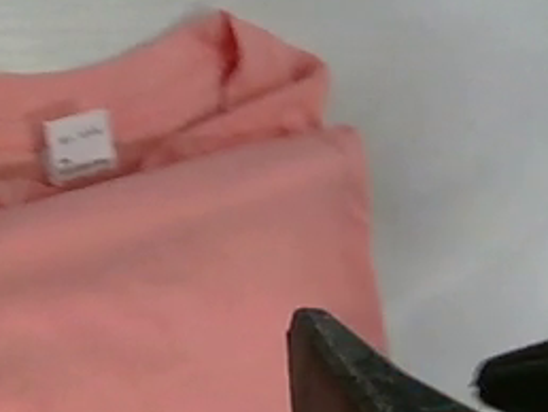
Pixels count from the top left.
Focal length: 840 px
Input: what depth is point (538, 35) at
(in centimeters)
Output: 51 cm
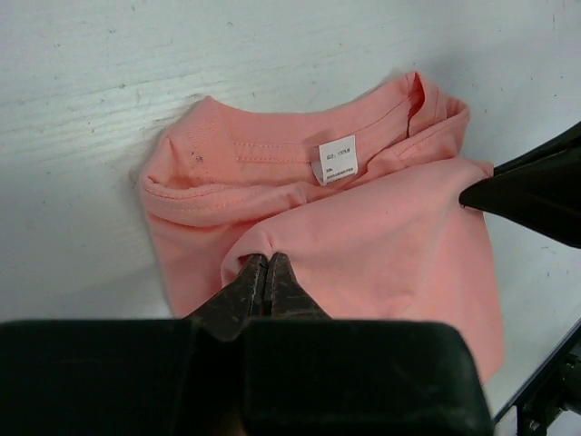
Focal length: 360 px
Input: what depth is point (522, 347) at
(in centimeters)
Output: 39 cm
